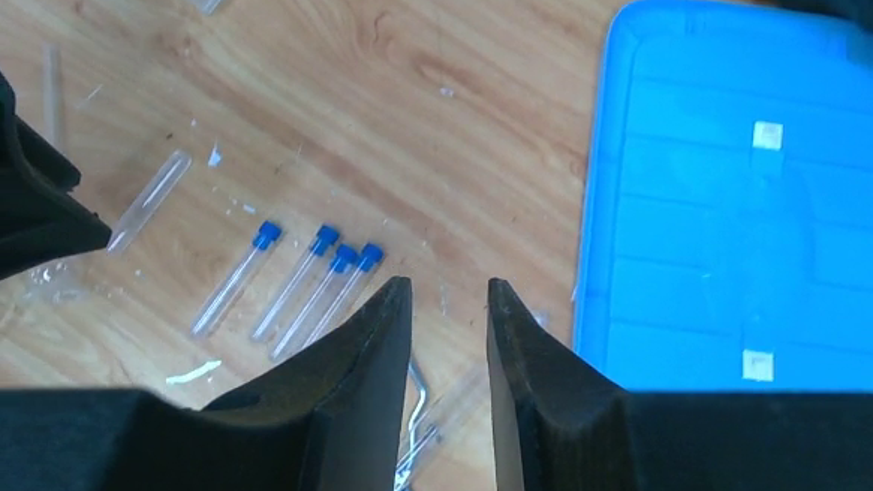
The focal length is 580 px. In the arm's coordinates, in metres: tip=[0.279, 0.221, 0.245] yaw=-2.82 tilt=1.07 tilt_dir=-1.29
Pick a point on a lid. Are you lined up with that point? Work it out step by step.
Lid: pixel (762, 220)
Where the gripper would land if lowered vertically: (435, 319)
Error right in the picture ≈ 0.220 m
Error up in the picture ≈ 0.065 m
Picture right, in the arm's axes = (cos(yaw), sin(yaw)) = (cos(-2.82), sin(-2.82)) = (-0.949, -0.316)
Picture up, in the arm's axes = (-sin(yaw), cos(yaw)) = (0.316, -0.949)
Move = error right × picture right + error up × picture up = 0.220 × (-0.949, -0.316) + 0.065 × (0.316, -0.949) = (-0.188, -0.131) m
New position = tip + move = (0.279, 0.221) + (-0.188, -0.131) = (0.091, 0.090) m
Distance to move = √((-0.188)² + (-0.131)²) = 0.229 m
Lined up (within 0.02 m)? 0.229 ≥ 0.02, so no
